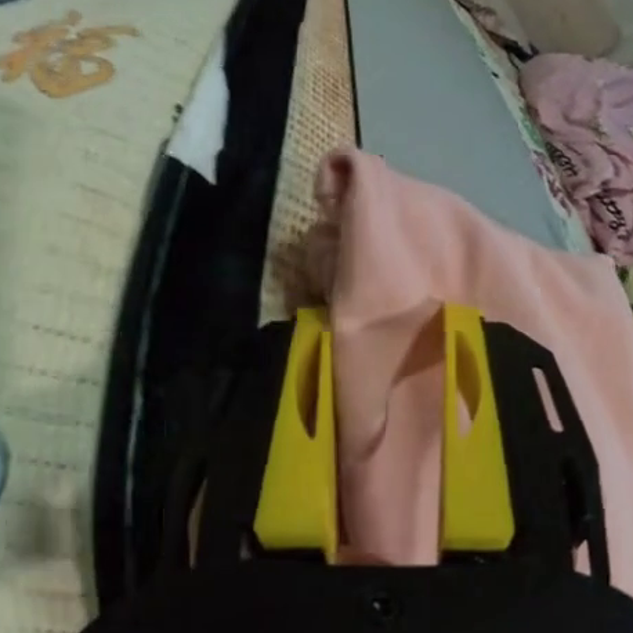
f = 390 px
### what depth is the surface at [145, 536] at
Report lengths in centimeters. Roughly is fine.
12 cm

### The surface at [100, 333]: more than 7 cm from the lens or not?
yes

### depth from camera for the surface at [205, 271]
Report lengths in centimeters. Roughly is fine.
18 cm

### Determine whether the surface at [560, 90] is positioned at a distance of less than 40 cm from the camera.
no

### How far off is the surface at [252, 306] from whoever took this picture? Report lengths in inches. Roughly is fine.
7 in

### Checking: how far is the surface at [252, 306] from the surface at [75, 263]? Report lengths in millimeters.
82 mm

